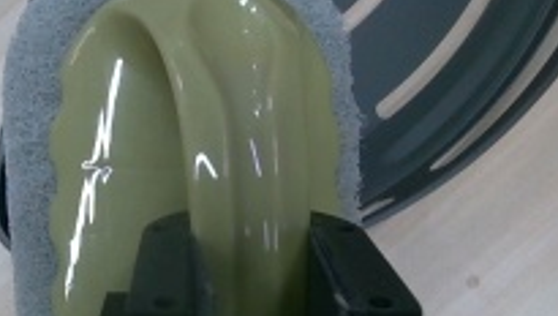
**Question:** What's farther from the viewpoint: the dark grey quarter-round slotted rack at (458,20) or the point at (344,271)?
**Answer:** the dark grey quarter-round slotted rack at (458,20)

**Question:** If I drew a straight line from the point at (47,216) to the dark grey quarter-round slotted rack at (458,20), how long would it be, in centimeters? No need to be exact.
**Answer:** 22 centimetres

**Question:** Estimate the camera's range to the point at (532,230). Measure in centimeters. No need to be exact.
**Answer:** 29 centimetres

